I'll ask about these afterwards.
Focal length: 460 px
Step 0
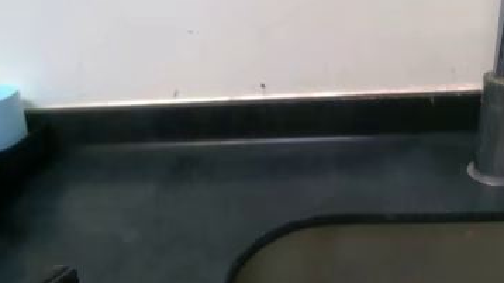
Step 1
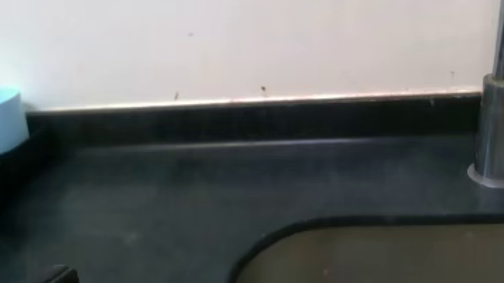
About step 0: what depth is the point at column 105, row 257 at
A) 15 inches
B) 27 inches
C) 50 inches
A
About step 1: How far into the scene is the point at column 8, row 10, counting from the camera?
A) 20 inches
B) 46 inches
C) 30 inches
A
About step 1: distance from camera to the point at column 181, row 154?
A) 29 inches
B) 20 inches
B
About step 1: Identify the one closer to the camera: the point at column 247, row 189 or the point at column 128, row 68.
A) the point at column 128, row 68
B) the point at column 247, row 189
B
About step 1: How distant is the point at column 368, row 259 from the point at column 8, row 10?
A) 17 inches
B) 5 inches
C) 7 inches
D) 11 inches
A
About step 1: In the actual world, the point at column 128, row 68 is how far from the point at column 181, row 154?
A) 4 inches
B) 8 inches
A
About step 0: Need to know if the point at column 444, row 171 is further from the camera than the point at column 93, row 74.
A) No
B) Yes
A
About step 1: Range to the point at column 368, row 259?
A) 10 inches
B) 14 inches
B
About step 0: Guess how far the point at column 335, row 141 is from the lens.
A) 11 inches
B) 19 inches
B
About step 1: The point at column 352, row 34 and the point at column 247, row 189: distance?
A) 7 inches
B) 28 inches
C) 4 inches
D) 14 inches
A
